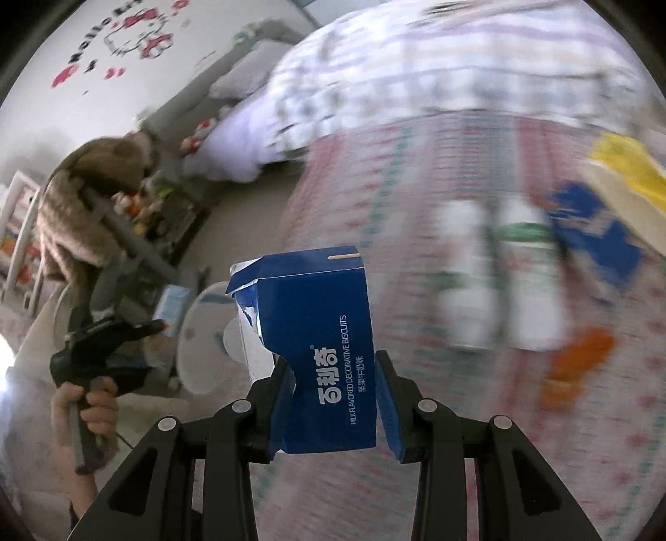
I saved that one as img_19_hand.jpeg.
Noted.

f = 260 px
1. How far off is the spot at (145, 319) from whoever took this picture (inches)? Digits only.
57.6
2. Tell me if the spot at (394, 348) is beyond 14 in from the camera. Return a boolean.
False
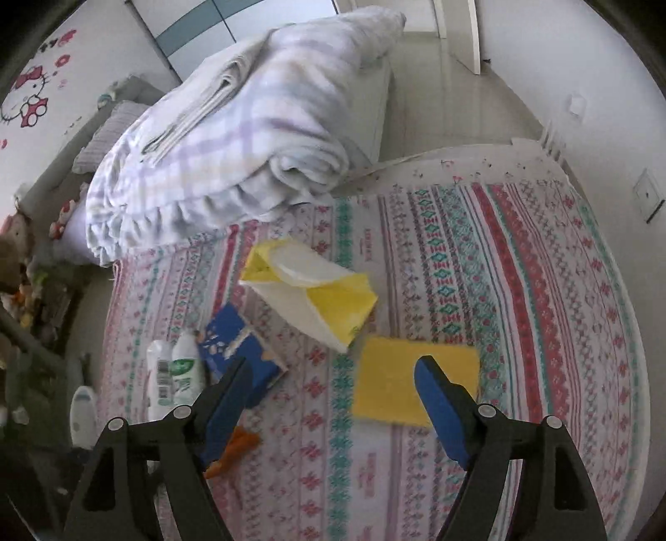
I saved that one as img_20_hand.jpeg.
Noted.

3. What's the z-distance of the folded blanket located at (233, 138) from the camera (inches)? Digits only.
7.7
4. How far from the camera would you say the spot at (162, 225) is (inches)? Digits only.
11.1
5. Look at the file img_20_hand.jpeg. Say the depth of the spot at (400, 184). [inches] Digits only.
11.2
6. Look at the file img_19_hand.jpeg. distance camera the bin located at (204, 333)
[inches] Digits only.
16.9
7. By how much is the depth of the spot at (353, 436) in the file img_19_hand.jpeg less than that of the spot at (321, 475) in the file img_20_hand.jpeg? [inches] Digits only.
2.3
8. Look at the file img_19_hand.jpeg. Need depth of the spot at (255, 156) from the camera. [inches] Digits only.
30.7
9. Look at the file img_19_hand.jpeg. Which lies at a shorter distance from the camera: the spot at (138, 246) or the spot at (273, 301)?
spot at (273, 301)
